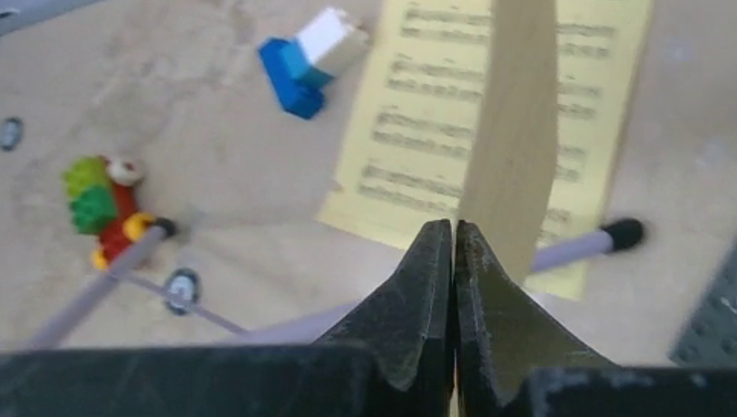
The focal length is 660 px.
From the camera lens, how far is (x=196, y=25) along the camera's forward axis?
0.640 metres

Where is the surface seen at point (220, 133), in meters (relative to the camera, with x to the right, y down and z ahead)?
(-0.127, -0.066, 0.599)

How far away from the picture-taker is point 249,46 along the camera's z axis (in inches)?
23.41

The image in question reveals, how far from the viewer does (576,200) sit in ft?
1.339

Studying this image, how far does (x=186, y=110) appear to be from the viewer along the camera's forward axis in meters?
0.627

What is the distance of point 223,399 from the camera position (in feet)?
0.141

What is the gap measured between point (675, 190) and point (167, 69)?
48.1 cm

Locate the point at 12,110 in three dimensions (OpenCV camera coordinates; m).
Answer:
(-0.395, -0.112, 0.792)

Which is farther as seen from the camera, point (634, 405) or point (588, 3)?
point (588, 3)

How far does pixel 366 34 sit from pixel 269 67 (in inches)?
3.22

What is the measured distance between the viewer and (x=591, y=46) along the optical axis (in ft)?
1.360

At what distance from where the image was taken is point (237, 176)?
58.0 cm

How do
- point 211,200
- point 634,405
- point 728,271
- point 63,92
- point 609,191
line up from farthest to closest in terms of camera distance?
point 63,92, point 211,200, point 609,191, point 728,271, point 634,405

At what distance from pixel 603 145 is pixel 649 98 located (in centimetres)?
4.1

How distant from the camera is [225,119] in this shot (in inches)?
23.55

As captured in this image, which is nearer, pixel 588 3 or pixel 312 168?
pixel 588 3

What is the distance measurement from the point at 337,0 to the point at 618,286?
12.67 inches

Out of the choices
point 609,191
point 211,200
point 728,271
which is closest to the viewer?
point 728,271

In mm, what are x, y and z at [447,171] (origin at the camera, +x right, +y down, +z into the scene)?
(57, -26, 465)

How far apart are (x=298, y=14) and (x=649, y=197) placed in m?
0.334

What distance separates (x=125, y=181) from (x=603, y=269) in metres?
0.440

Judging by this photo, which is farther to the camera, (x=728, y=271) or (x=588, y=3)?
(x=588, y=3)

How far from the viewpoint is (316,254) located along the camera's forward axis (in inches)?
20.51
